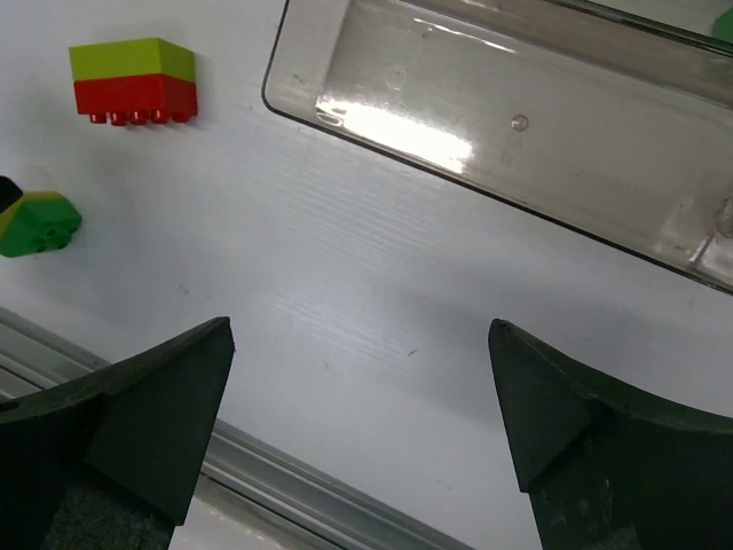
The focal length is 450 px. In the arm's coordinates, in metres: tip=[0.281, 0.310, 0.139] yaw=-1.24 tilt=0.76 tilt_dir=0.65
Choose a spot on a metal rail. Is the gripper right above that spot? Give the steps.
Metal rail: at (286, 481)
Where the gripper would land: (427, 273)
Offset right in the picture ~ -0.099 m
Offset up in the picture ~ -0.157 m
Picture right, in the arm's axes = (cos(yaw), sin(yaw)) = (cos(-1.24), sin(-1.24)) = (0.325, -0.946)
Picture up, in the arm's axes = (-sin(yaw), cos(yaw)) = (0.946, 0.325)
Move = offset right * picture right + offset up * picture up = -0.099 * (0.325, -0.946) + (-0.157) * (0.946, 0.325) = (-0.181, 0.043) m
Target = tip + move = (0.281, 0.310) + (-0.181, 0.043) = (0.100, 0.353) m
Length of the move = sqrt((-0.181)**2 + 0.043**2) = 0.186 m
Lined up (within 0.02 m)? 0.186 >= 0.02, so no
